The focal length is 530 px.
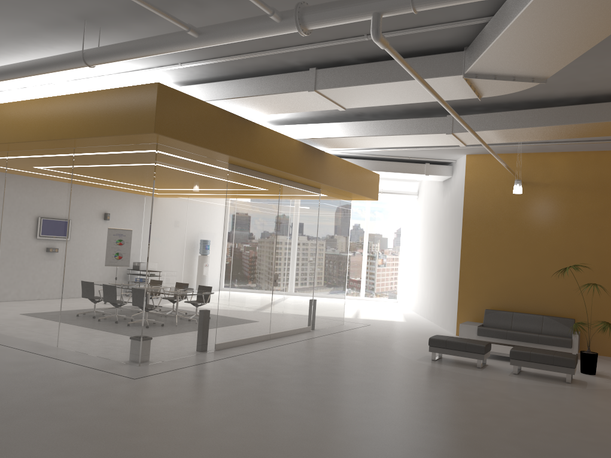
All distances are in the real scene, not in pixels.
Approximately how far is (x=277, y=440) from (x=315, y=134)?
656 centimetres

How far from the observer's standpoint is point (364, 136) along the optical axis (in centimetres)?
985

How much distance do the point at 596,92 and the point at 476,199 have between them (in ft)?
17.4

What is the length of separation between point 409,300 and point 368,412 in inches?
511

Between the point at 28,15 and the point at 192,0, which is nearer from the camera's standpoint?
the point at 192,0

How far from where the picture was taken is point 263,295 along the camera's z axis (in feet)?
34.3

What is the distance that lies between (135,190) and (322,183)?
444cm

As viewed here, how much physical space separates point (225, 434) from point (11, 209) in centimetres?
666

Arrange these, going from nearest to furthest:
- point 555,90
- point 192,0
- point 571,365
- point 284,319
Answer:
1. point 192,0
2. point 555,90
3. point 571,365
4. point 284,319

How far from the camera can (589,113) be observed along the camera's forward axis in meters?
8.03

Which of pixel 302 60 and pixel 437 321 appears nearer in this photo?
pixel 302 60

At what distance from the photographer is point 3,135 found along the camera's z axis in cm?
888

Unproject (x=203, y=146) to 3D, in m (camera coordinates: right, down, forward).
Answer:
(-1.54, -1.25, 7.99)

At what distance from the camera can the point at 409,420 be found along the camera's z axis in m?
6.05

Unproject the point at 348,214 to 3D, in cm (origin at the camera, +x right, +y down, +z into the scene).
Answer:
(111, -36, 1366)

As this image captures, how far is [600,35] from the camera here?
5.09 m

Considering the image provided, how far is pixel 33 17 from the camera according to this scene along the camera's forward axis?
6574 mm

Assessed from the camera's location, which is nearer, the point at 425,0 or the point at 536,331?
the point at 425,0

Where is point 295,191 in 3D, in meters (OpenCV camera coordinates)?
(-0.21, -0.80, 11.37)

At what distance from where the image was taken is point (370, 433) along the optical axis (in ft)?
18.1

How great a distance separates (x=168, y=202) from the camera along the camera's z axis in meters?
8.10

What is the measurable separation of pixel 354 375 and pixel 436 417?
1977 millimetres

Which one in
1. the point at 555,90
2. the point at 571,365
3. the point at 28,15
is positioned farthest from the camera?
the point at 571,365
